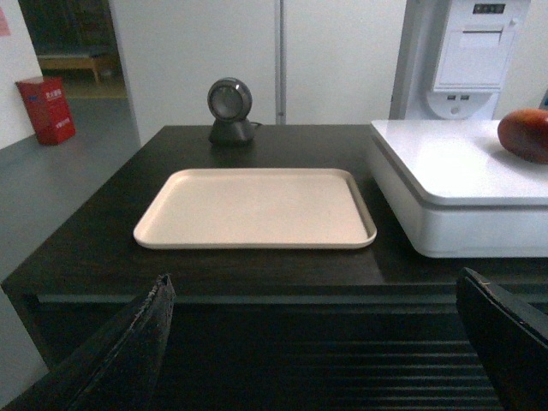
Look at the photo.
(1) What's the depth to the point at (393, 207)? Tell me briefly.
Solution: The point at (393, 207) is at a depth of 45.0 centimeters.
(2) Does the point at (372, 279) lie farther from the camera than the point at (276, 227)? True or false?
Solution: false
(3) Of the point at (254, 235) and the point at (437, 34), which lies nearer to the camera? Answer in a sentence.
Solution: The point at (254, 235) and the point at (437, 34) differ in depth, and the closer of them is the point at (254, 235).
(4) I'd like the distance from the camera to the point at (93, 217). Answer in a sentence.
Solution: The point at (93, 217) lies at roughly 48.3 centimeters from the camera.
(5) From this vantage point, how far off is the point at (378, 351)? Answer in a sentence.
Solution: From where the picture was taken, the point at (378, 351) is about 38.5 centimeters away.
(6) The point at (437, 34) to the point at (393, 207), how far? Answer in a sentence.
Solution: The distance of the point at (437, 34) from the point at (393, 207) is about 33.2 centimeters.
